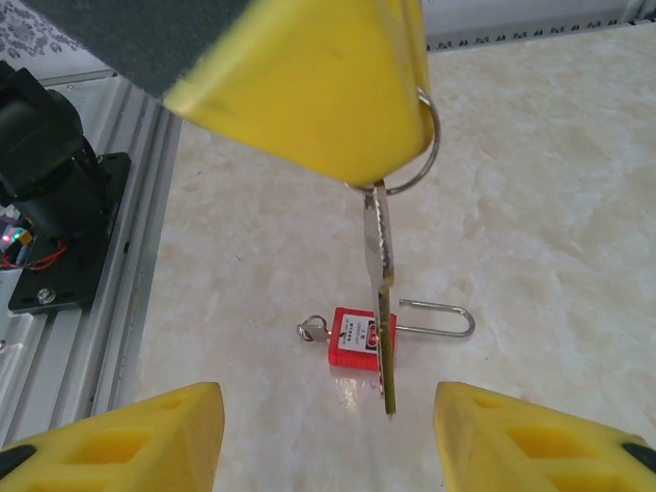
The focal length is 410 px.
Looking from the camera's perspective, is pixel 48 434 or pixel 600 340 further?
pixel 600 340

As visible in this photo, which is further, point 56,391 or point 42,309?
point 42,309

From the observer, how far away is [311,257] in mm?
358

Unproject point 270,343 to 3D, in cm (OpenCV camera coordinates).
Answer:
(-4.4, 7.4, 31.2)

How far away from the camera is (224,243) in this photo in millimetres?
377

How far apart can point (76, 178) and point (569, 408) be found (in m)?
0.42

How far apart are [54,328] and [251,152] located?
0.837 feet

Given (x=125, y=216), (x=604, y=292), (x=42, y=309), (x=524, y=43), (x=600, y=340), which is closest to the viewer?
(x=600, y=340)

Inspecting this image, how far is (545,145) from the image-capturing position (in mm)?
424

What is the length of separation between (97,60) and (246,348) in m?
0.52

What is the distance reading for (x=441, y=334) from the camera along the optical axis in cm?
30.3

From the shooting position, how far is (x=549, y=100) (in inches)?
18.50

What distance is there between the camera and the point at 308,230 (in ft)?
1.24

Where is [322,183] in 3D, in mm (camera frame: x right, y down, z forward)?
(-6, -64, 416)

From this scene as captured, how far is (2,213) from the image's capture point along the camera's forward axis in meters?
0.42

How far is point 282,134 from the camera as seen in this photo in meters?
0.06

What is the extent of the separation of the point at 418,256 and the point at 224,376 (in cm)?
18.4
